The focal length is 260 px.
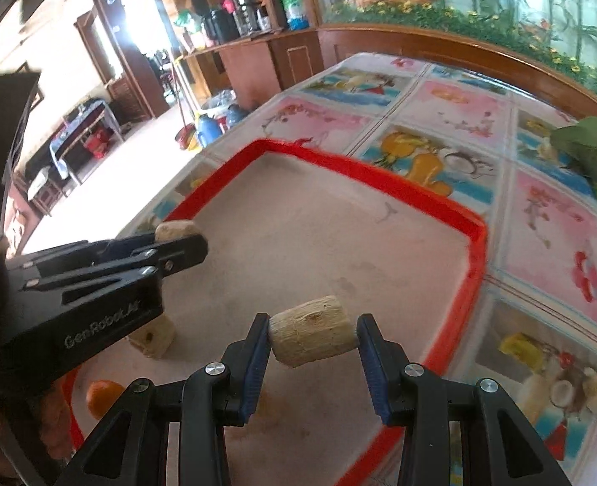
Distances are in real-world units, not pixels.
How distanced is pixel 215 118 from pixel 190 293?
1.587 m

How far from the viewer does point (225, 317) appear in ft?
0.511

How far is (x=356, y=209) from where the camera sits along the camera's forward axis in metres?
0.182

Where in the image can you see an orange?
[103,396]

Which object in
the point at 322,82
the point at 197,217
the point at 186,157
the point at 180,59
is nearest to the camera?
the point at 197,217

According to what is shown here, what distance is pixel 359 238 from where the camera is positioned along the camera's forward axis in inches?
6.64

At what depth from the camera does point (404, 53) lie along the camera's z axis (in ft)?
2.682

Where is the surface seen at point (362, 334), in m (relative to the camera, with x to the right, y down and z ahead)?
(0.025, 0.036, 0.096)

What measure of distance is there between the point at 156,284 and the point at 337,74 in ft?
1.281

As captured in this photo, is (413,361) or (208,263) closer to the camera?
(413,361)

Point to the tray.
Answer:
(412,274)

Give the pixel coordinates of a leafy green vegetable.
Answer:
(595,148)

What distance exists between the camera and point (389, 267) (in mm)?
152

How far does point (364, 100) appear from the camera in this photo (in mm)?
284

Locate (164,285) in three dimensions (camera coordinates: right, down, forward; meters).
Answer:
(-0.104, 0.032, 0.181)

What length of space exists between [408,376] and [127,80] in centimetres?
399.4

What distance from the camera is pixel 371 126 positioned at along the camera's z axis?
247 millimetres

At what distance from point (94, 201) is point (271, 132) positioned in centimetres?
270.5

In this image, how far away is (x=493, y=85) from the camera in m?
0.253
